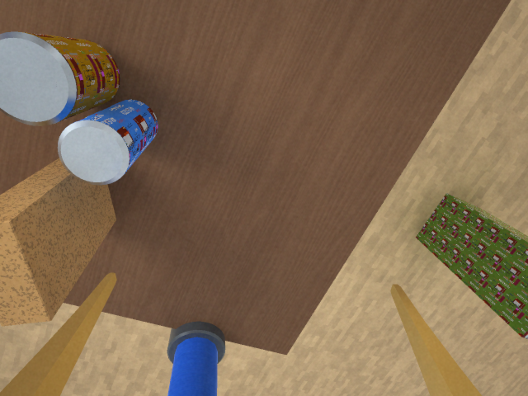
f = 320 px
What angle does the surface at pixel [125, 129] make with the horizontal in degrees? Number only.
90
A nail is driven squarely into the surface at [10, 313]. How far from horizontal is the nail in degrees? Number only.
90
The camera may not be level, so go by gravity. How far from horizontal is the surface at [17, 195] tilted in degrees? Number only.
90
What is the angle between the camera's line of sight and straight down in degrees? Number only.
25
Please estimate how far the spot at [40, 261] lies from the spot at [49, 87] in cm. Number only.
13
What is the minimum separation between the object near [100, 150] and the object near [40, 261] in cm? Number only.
3
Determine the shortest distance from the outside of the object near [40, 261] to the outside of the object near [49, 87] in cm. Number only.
5
